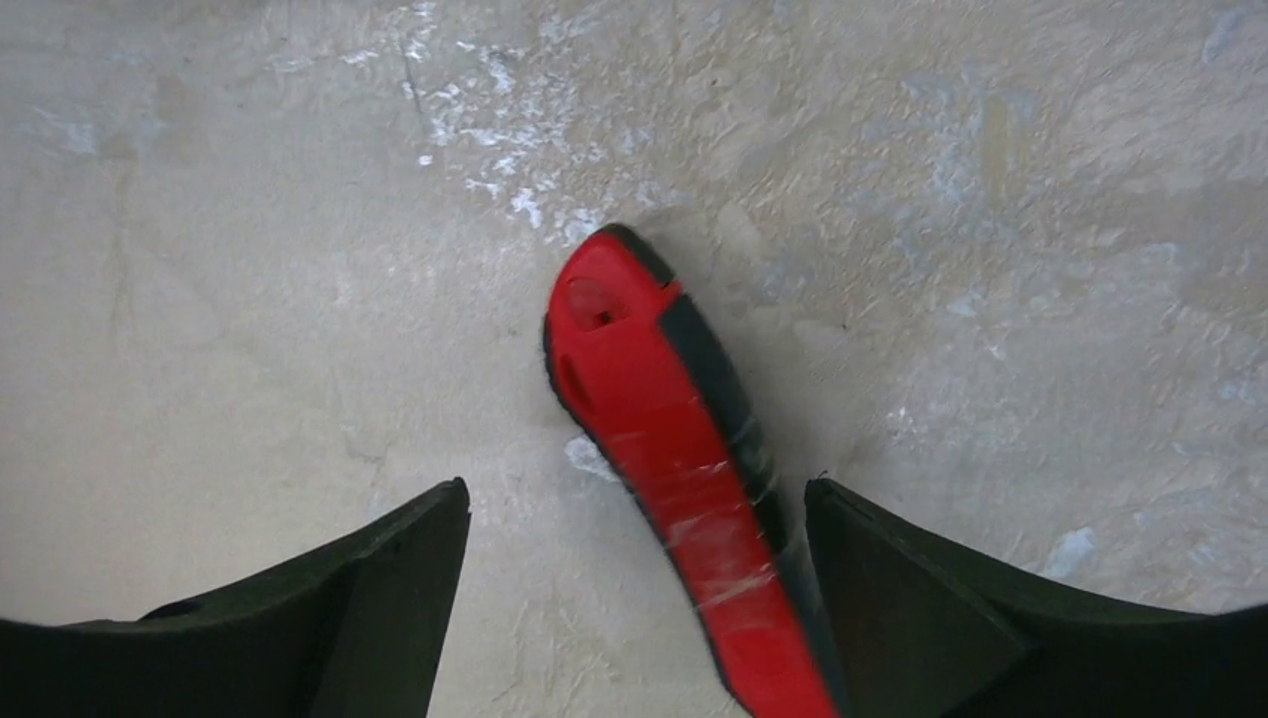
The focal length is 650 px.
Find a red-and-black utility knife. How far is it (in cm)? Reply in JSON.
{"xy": [645, 380], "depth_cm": 14.0}
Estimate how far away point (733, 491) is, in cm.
14.3
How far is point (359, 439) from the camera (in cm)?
18.3
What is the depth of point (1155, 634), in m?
0.049
